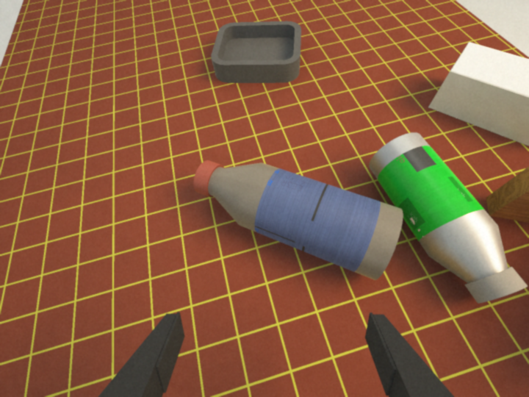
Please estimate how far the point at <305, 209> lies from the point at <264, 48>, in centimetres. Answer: 27
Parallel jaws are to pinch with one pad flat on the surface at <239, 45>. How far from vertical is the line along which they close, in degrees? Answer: 0
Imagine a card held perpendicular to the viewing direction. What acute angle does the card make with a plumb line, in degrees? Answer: 61
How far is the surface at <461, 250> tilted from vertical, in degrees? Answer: 40
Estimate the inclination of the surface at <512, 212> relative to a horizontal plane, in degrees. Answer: 90
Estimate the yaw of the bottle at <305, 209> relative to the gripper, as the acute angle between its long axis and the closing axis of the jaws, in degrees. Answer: 24
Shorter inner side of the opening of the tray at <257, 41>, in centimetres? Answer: 7
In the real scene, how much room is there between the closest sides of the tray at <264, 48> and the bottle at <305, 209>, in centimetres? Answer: 15
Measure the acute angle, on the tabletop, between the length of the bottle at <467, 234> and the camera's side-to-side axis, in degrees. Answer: 71
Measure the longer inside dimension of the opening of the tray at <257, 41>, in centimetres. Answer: 9
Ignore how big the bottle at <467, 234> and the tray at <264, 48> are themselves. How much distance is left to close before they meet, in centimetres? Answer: 16
